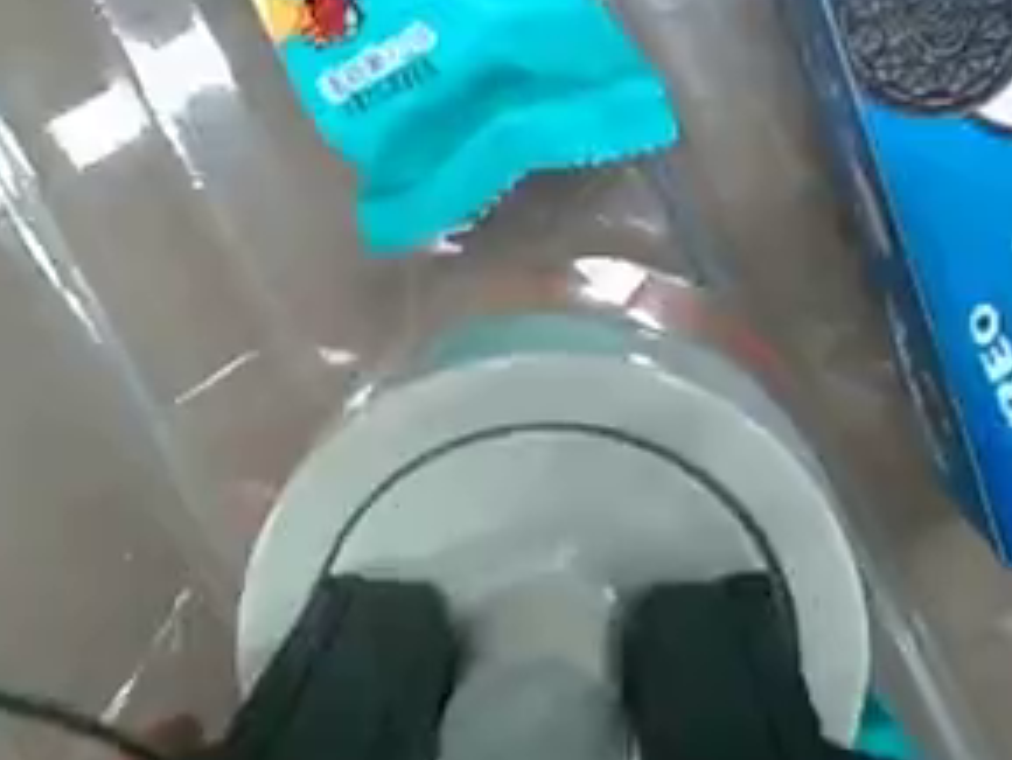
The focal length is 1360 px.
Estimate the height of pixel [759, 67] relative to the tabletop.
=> Around 0.000m
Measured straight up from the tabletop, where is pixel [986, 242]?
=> Around 0.083m
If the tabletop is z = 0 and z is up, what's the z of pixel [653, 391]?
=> Around 0.176m
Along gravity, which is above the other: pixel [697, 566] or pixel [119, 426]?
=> Pixel [697, 566]
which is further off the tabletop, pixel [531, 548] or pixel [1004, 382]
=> Pixel [531, 548]
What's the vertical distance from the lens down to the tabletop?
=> Around 0.333m
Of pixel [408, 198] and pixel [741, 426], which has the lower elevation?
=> Pixel [408, 198]
